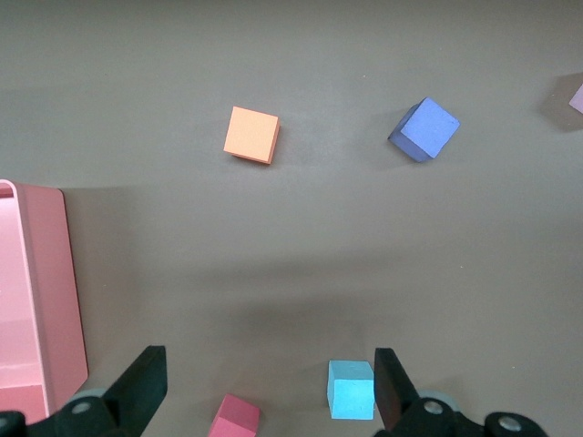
the surface at (x=455, y=52) observed depth - 50.9 cm.
point-to-point distance the surface at (x=111, y=61)–the surface at (x=36, y=414) - 50.4 cm.
the surface at (x=417, y=292) to the surface at (x=455, y=52) dist - 36.0 cm.
the surface at (x=281, y=329) depth (from camera) - 54.3 cm.
